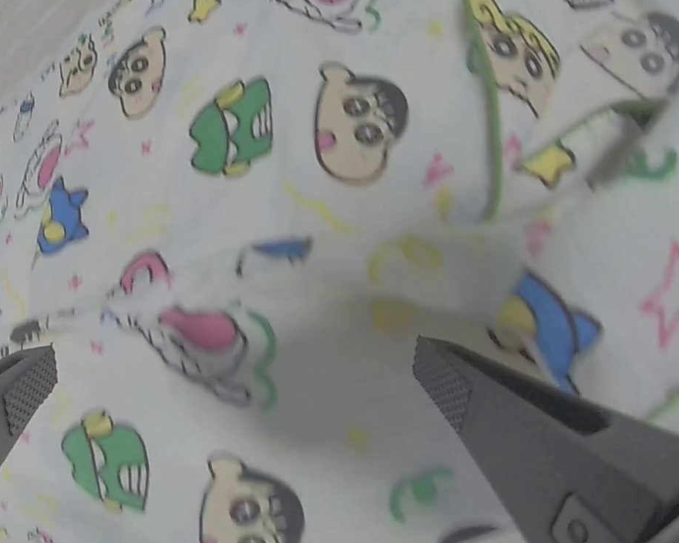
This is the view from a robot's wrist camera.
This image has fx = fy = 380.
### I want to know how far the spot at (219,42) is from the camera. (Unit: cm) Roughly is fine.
approximately 16 centimeters

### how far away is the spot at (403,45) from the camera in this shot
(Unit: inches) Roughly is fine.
approximately 6 inches

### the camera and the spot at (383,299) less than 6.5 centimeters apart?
no

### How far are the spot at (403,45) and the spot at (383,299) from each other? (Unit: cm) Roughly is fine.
approximately 10 centimeters

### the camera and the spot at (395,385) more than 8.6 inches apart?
no

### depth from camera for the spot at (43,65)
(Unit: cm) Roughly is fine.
approximately 21 centimeters

